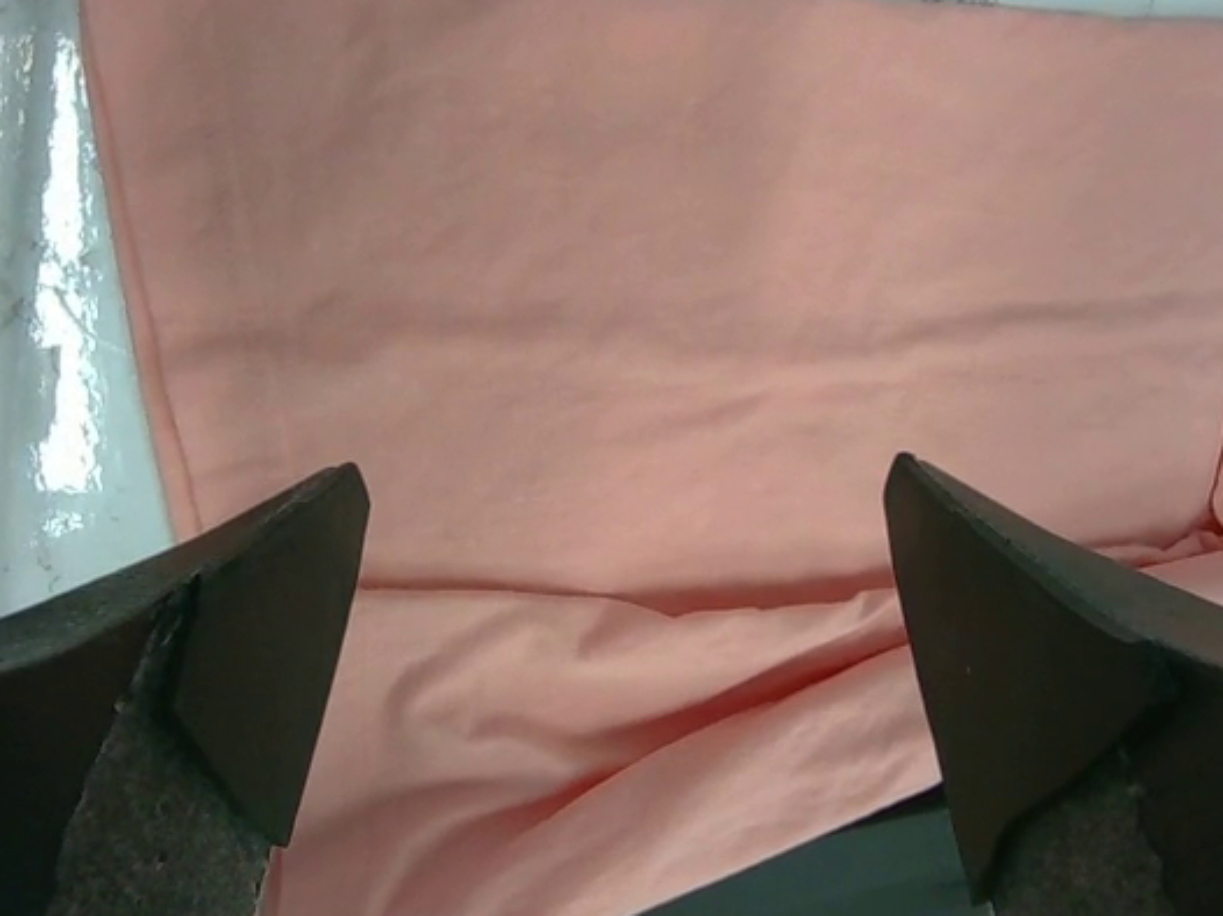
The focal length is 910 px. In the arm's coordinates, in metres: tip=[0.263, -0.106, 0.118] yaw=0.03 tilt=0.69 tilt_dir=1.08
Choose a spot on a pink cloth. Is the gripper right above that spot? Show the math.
Pink cloth: at (621, 266)
Going straight down, the gripper lands at: (473, 335)
Error right in the image ~ 0.042 m
Error up in the image ~ 0.016 m
Image right, in the arm's axes = (cos(yaw), sin(yaw)) = (cos(0.03), sin(0.03)) = (1.000, 0.030)
Image up, in the arm's axes = (-sin(yaw), cos(yaw)) = (-0.030, 1.000)
Move = error right * image right + error up * image up = 0.042 * (1.000, 0.030) + 0.016 * (-0.030, 1.000) = (0.042, 0.017) m
Goal = tip + move = (0.263, -0.106) + (0.042, 0.017) = (0.305, -0.089) m
Length of the move = sqrt(0.042**2 + 0.017**2) = 0.045 m
Lined up (within 0.02 m)? 0.045 >= 0.02, so no
